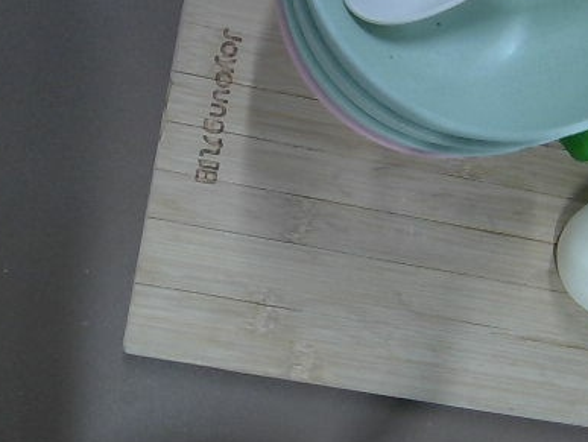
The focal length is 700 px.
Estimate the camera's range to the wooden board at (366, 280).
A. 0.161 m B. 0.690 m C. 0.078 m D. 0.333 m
D

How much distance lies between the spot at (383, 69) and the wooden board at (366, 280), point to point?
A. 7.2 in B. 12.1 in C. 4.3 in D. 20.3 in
C

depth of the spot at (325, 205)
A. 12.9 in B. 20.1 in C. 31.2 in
A

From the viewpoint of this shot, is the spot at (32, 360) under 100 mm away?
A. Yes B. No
B

